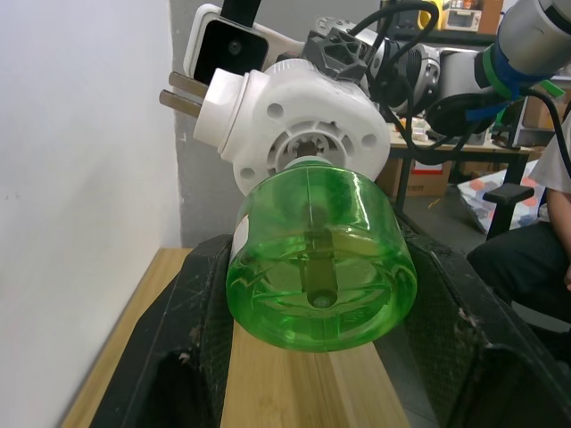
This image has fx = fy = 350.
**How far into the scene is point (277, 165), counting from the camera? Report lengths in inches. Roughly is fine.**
5

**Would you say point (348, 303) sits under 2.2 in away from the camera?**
no

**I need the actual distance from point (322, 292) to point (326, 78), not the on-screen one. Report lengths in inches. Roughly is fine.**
4

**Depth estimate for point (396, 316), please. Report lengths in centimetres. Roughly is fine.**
8

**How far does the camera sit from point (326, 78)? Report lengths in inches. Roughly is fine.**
5

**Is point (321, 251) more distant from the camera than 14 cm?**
no

